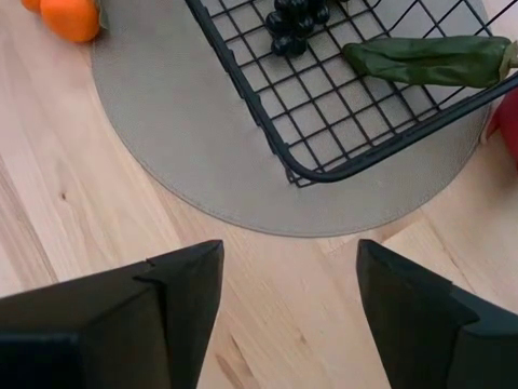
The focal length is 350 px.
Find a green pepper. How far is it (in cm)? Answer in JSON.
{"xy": [454, 61], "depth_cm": 26.2}
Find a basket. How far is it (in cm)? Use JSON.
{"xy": [322, 108], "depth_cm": 31.6}
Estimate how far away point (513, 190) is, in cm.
31.0
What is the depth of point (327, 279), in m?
0.28
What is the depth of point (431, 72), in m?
0.28
